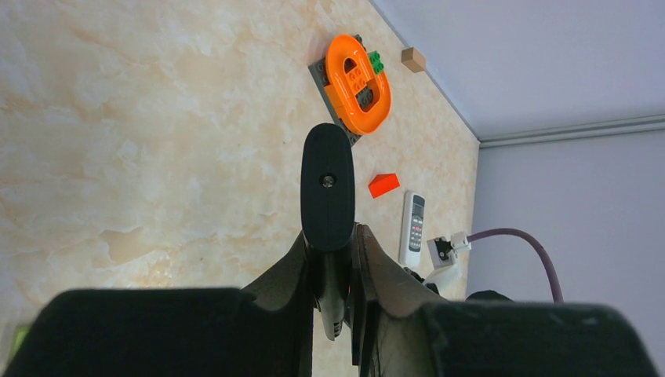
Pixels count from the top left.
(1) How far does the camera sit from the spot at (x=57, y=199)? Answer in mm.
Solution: The camera is 249 mm from the spot at (x=57, y=199).
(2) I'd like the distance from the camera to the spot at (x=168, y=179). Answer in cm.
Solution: Looks like 31.0 cm.
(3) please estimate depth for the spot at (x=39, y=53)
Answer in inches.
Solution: About 9.6 in from the camera.
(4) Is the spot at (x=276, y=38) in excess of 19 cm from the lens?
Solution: yes
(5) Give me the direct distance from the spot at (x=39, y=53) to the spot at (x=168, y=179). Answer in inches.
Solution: Close to 5.0 in.
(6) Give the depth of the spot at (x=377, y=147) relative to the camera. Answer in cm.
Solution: 56.8 cm, roughly.
